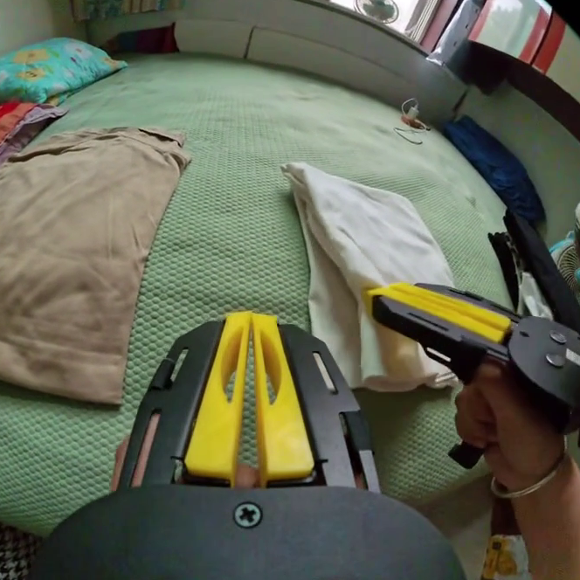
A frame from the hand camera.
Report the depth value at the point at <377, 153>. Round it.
around 65 cm
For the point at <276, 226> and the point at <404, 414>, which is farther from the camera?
the point at <276, 226>
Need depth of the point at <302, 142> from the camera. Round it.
around 52 cm
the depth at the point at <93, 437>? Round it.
around 16 cm
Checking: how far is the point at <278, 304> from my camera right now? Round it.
around 29 cm
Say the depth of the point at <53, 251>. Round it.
around 19 cm
